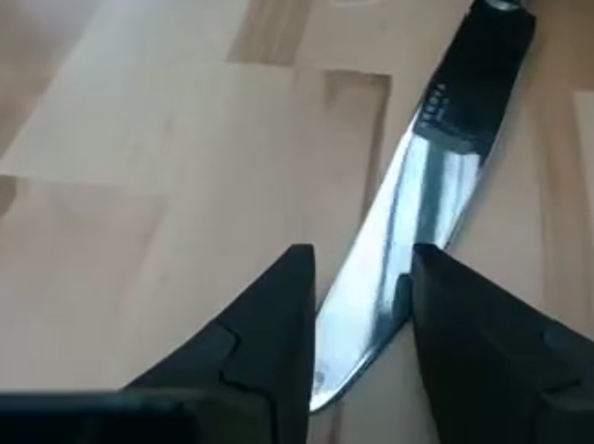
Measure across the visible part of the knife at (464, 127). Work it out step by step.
Real size ≈ 1.6 cm
Endpoints: (420, 106), (494, 141)
Apparent size = √((494 - 420)² + (141 - 106)²) = 82 px
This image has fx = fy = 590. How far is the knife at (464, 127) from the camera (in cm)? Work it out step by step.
Distance from the camera = focal length × real size / apparent size = 590 × 1.6 / 82 = 11.5 cm
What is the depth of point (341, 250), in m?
0.104
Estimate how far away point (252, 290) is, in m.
0.084
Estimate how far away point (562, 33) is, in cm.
13.6
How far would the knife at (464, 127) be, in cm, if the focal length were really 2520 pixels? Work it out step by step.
Distance from the camera = focal length × real size / apparent size = 2520 × 1.6 / 82 = 49.2 cm
